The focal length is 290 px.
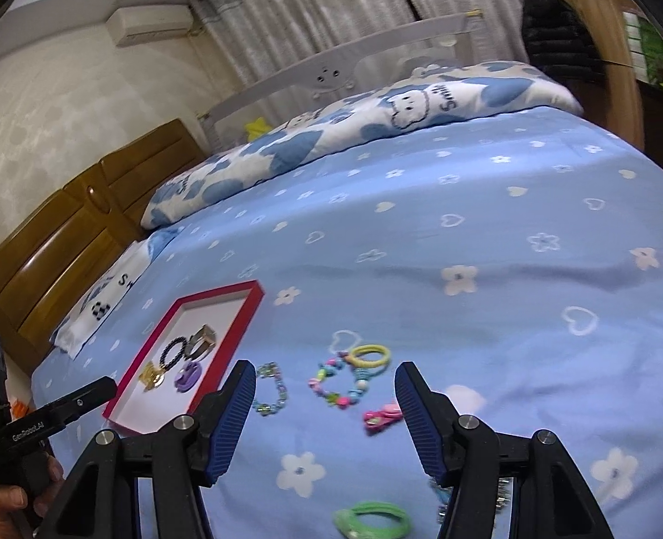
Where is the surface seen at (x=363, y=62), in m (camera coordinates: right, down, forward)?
(0.185, -1.135, 1.266)

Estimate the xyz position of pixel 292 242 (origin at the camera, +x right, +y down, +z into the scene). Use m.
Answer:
(-0.075, -0.053, 0.558)

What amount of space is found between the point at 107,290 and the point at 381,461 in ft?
3.55

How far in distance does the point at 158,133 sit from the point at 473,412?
205.7 centimetres

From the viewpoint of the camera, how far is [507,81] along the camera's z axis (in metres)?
0.73

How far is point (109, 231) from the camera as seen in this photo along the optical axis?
3.736 feet

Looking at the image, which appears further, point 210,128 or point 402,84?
point 210,128

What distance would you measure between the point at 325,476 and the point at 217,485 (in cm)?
11.2

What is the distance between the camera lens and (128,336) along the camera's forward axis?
0.56 metres

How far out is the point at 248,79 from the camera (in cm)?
202.6

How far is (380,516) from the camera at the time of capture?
0.14m

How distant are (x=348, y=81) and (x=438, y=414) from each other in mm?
1696

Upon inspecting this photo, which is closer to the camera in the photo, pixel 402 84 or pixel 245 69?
pixel 402 84

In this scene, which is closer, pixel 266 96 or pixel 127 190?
pixel 127 190

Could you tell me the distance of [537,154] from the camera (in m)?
0.47

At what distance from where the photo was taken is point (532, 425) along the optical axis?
0.15m

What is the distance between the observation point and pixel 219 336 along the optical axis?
1.346 ft

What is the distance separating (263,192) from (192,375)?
29.44 inches

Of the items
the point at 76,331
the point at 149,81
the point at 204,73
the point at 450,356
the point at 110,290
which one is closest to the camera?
the point at 450,356

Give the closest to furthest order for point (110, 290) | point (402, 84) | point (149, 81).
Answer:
point (110, 290) < point (402, 84) < point (149, 81)

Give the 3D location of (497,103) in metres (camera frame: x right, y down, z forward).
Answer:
(0.574, -0.584, 0.749)

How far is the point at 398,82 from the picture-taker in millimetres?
1082

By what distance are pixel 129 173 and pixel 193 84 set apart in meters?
1.13
